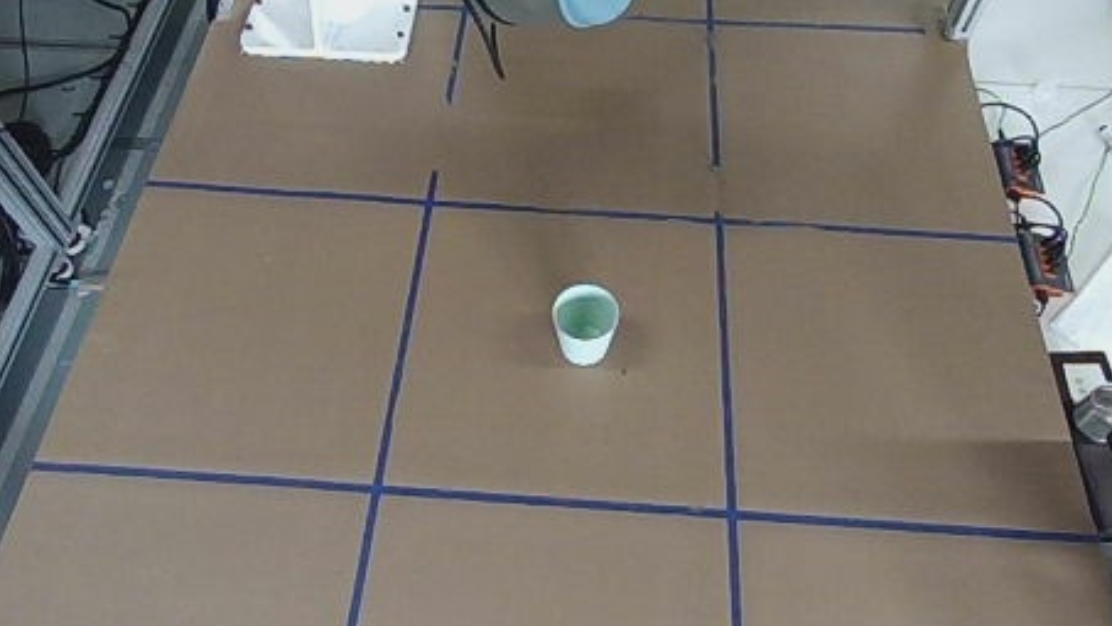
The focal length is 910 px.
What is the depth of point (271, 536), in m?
0.99
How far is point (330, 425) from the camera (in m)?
1.06
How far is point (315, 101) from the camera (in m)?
1.36
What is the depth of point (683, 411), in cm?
107.5
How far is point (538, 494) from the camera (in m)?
1.02
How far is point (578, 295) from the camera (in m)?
1.10
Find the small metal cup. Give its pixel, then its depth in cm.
(1098, 416), 107.8 cm
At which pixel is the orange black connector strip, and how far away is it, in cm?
(1044, 251), 127.9 cm
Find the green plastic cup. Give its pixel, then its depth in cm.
(585, 315), 112.2 cm
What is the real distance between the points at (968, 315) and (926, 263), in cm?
8.6
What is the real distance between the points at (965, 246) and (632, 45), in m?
0.57
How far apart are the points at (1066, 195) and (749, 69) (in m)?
0.52
